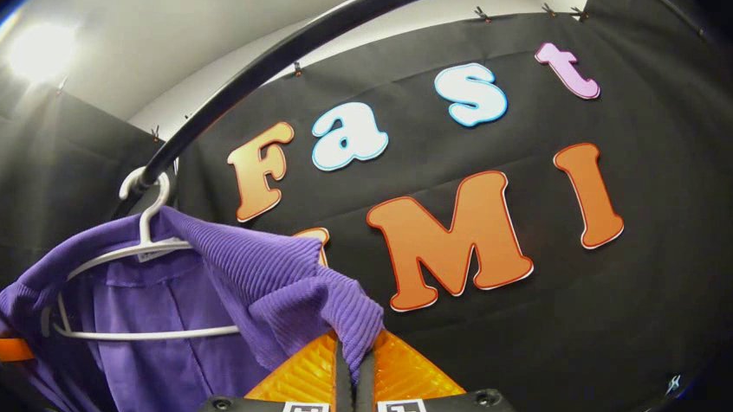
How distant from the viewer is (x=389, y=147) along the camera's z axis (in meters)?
0.785

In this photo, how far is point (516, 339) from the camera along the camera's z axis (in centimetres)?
57.9

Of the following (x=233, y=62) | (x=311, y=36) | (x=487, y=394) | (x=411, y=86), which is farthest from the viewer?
(x=233, y=62)

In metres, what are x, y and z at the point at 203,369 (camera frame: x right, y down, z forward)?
(-0.152, 0.177, 0.187)

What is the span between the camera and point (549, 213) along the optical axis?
0.637 meters

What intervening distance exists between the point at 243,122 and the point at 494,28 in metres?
1.200

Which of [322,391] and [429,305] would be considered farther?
[429,305]

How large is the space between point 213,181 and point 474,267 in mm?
864

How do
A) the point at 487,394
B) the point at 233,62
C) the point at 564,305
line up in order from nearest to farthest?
the point at 487,394
the point at 564,305
the point at 233,62

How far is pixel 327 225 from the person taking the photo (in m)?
0.721

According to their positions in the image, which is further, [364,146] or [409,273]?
[364,146]

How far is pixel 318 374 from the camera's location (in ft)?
0.295

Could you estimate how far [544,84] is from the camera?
778 mm

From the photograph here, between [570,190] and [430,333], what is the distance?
1.939ft

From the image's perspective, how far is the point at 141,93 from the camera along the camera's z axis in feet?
4.834

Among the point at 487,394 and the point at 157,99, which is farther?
the point at 157,99

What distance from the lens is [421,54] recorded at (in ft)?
2.995

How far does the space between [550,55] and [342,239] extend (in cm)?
119.1

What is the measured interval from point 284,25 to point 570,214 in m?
2.295

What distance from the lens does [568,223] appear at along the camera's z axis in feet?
2.027

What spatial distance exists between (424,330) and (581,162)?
2.375ft

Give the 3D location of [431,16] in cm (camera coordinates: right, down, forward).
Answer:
(41.6, -130.5, 128.8)

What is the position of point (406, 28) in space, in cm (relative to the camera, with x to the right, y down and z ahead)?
(24.9, -115.1, 128.0)
